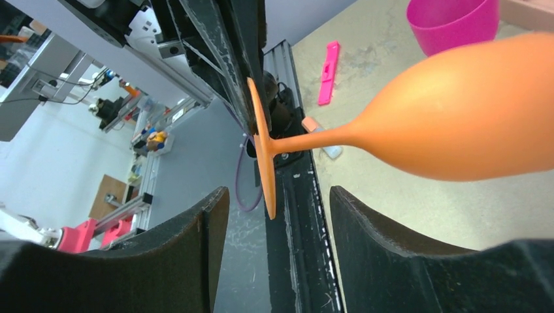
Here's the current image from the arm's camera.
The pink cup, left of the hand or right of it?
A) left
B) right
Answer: B
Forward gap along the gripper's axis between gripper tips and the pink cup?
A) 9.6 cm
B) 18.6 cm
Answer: B
